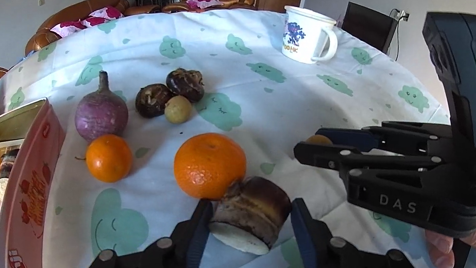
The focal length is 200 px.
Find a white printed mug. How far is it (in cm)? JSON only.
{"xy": [308, 32], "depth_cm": 29.7}
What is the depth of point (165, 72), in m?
0.243
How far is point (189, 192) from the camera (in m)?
0.116
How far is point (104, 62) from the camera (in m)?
0.240
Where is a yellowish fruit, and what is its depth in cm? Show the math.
Position in the image: (177, 109)
Endpoints: (164, 109), (192, 109)
Size in the image = 192 - 164 = 28 px
Actual size ≈ 2.5 cm
Distance = focal length · actual size / size in the image = 200 · 2.5 / 28 = 17.9 cm
